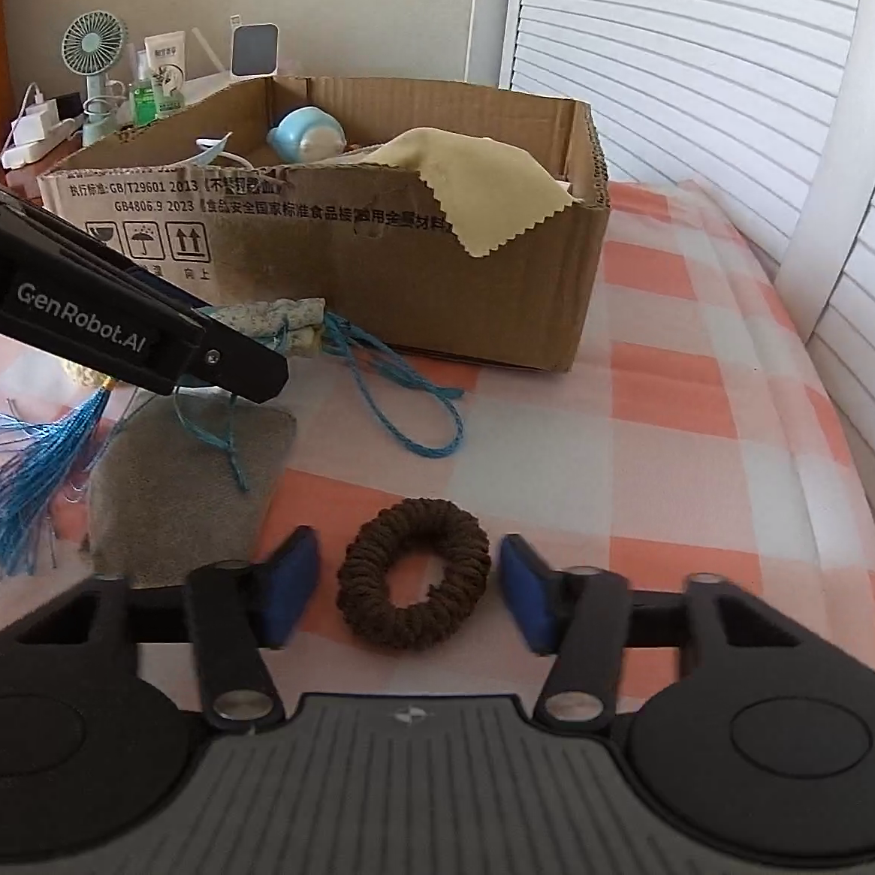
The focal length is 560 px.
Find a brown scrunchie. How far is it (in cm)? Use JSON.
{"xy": [439, 527], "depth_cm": 16.1}
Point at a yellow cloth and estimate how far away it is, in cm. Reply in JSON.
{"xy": [493, 191], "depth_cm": 16.5}
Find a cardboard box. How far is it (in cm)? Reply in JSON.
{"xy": [363, 239], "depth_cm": 19.7}
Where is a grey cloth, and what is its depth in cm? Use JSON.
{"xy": [172, 510], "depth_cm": 15.5}
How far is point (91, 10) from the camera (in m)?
0.646
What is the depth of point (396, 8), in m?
0.780
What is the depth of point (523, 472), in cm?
19.1
